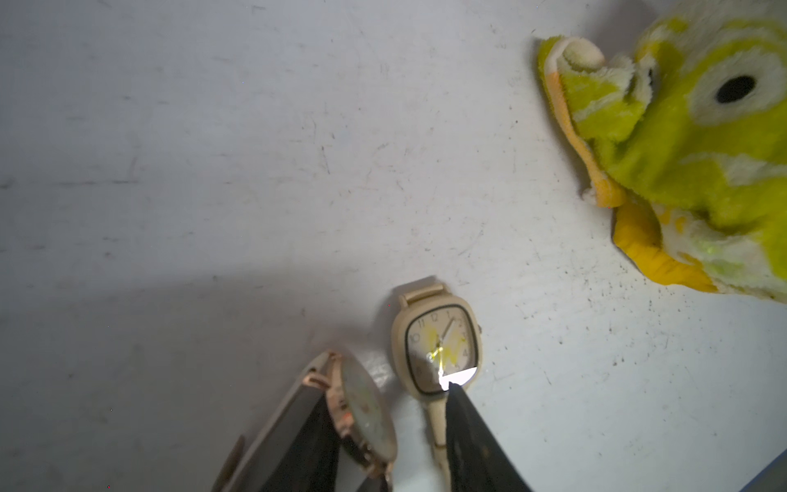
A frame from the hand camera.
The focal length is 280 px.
How far is the beige square-dial watch at (439, 349) from the end effector fingertips? Give it in millimeters. A rough figure will do.
22 mm
